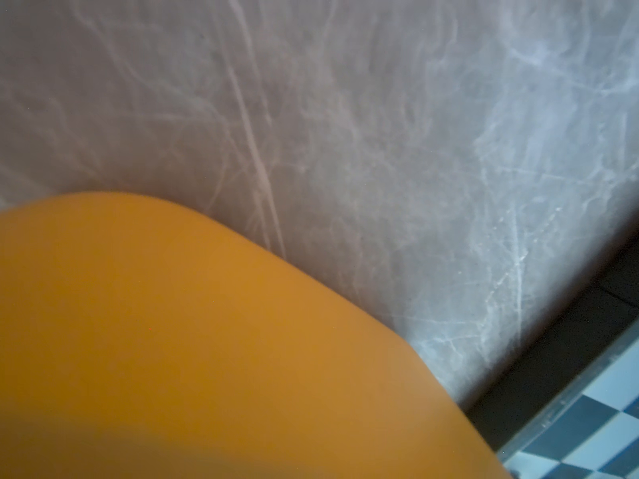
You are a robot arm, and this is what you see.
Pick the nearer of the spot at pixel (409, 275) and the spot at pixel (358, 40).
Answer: the spot at pixel (358, 40)
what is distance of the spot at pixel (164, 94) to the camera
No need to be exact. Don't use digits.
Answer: six centimetres
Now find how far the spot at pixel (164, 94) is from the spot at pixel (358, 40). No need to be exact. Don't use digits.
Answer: five centimetres
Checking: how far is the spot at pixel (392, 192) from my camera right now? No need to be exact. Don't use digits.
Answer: eight centimetres
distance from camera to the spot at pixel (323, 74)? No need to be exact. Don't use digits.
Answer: six centimetres
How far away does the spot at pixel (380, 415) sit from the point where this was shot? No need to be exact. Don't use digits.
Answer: six centimetres
